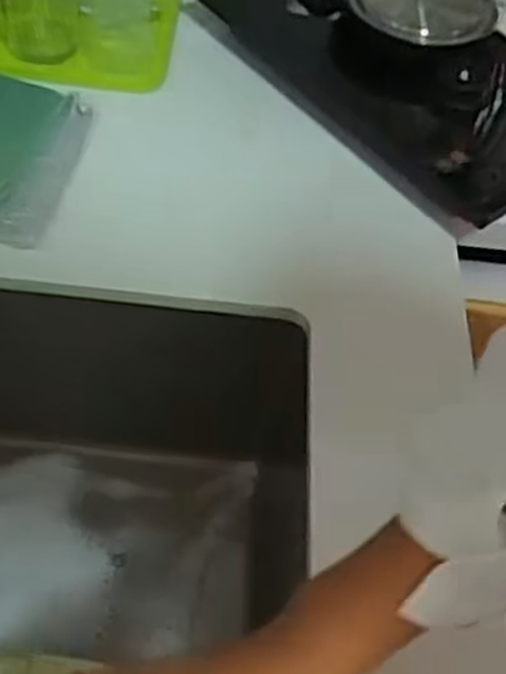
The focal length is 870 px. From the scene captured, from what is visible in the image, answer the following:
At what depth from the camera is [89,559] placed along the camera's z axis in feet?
2.387

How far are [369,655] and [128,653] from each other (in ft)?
1.280

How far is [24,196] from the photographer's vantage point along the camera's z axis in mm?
674

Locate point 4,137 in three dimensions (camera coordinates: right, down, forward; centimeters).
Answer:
(-20.9, -16.7, 72.0)

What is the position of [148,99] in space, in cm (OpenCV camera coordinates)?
(-9.2, -20.6, 75.0)

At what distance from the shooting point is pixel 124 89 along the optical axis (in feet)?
2.486

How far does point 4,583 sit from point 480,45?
60.9 centimetres

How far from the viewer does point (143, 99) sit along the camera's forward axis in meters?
0.750

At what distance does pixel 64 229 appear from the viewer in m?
0.673

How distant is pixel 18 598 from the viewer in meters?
0.692

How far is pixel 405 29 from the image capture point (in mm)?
756

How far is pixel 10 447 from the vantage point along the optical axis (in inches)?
30.81

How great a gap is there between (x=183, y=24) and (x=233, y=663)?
25.29 inches

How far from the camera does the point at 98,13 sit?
811 millimetres

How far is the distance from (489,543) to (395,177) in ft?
1.493

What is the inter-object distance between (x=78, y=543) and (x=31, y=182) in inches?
12.10

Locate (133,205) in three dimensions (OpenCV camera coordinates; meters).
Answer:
(-0.100, -0.109, 0.714)

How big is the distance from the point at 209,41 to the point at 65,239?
281mm
